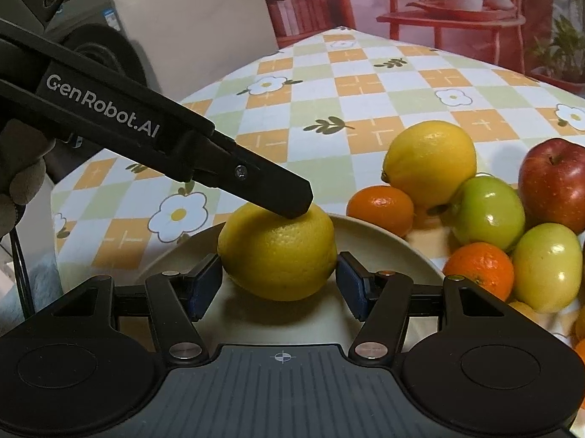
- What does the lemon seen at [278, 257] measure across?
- 51 millimeters
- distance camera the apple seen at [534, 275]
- 111 millimeters
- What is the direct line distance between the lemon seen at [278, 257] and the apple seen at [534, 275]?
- 125 millimeters
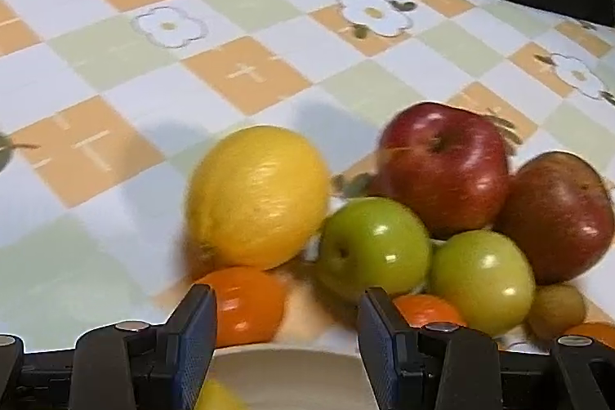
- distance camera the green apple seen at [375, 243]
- 234 millimeters
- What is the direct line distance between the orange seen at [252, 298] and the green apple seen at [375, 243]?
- 53 millimeters
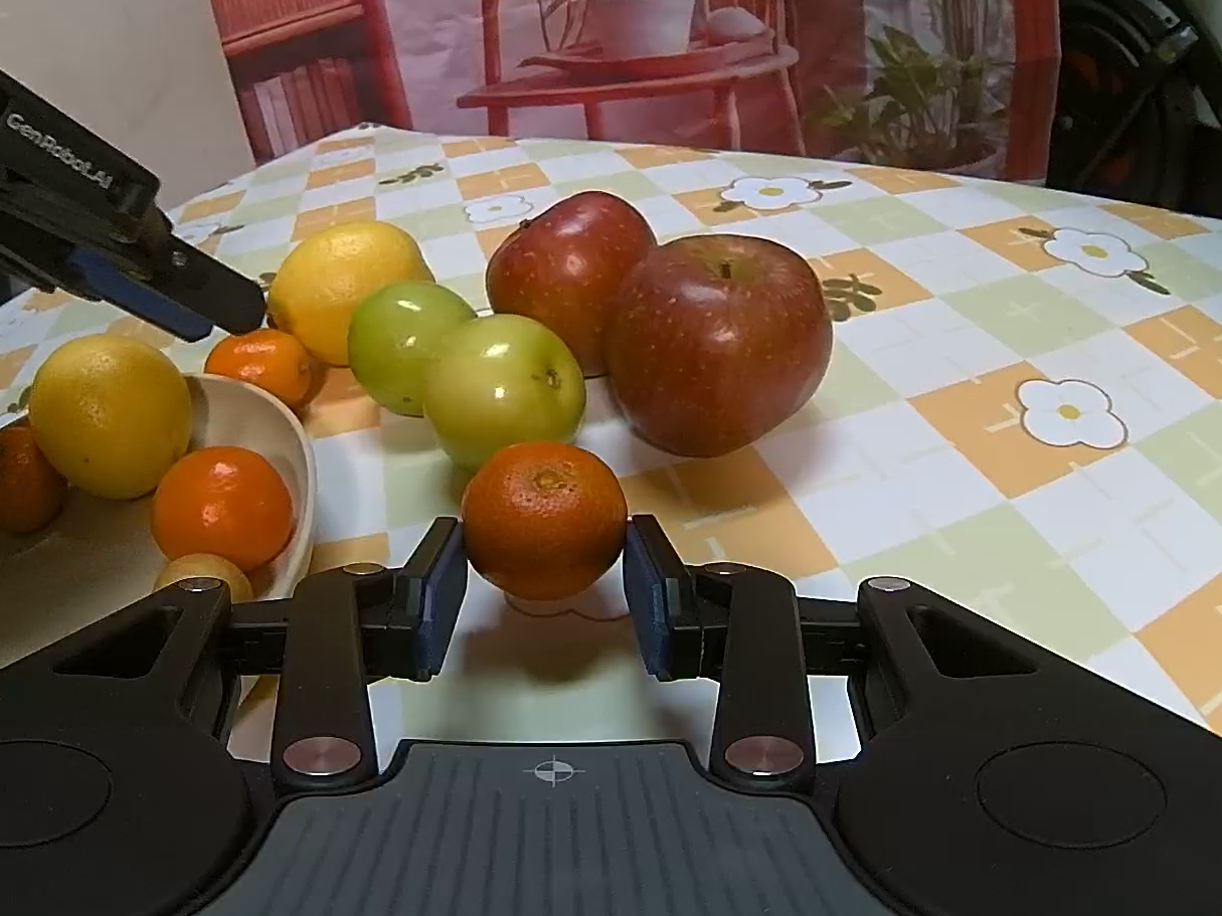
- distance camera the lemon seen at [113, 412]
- 211 millimeters
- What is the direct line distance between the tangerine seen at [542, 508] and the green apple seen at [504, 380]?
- 73 millimeters
